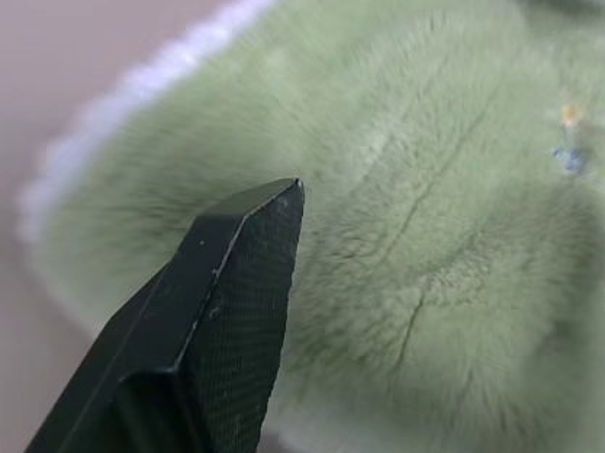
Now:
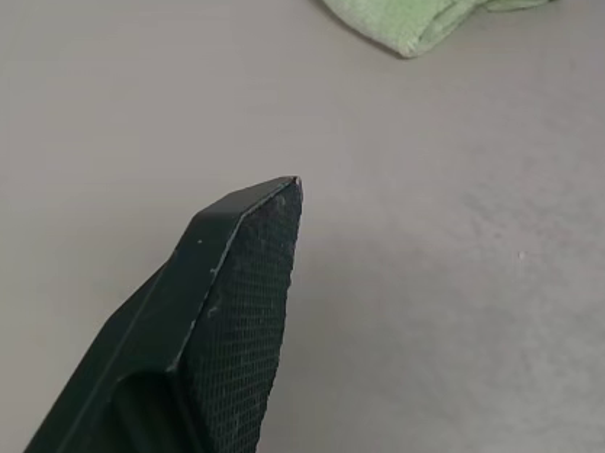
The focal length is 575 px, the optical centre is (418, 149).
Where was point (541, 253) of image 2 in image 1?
out of view
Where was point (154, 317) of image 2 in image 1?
on the gripper
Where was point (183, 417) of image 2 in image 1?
on the gripper
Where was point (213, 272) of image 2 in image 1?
on the gripper
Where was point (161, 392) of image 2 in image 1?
on the gripper
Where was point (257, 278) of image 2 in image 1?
on the gripper
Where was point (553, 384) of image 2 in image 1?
out of view
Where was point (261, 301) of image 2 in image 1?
on the gripper
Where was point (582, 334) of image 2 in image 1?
out of view
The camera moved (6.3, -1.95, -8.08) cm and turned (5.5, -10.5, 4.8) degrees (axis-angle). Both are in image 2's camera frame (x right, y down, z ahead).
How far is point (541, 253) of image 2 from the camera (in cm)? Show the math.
In image 1: out of view, so can't triangulate
Estimated depth: about 23.9 cm
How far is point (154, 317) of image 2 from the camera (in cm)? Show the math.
In image 1: it moves with the camera, so can't triangulate
Estimated depth: about 6.2 cm
